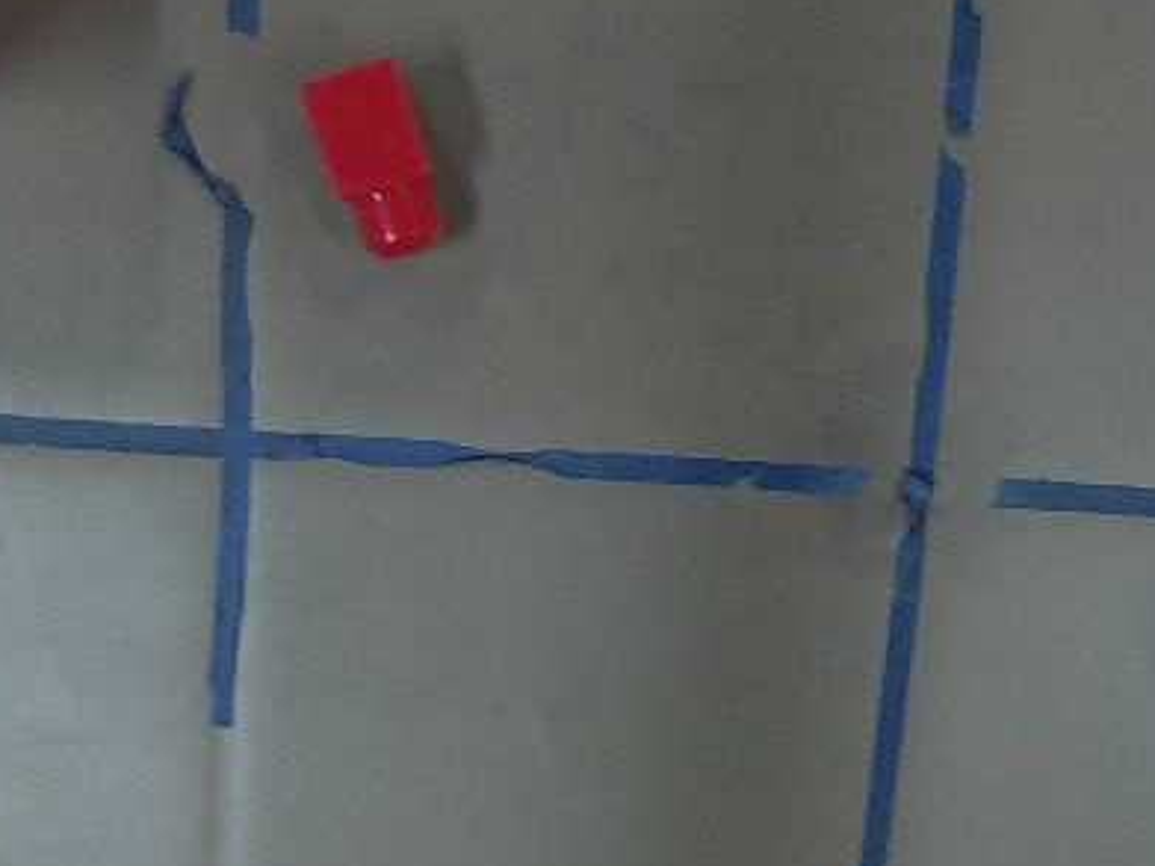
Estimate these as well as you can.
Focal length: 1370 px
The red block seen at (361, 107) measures 3 centimetres across.
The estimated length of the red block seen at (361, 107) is 6 centimetres.
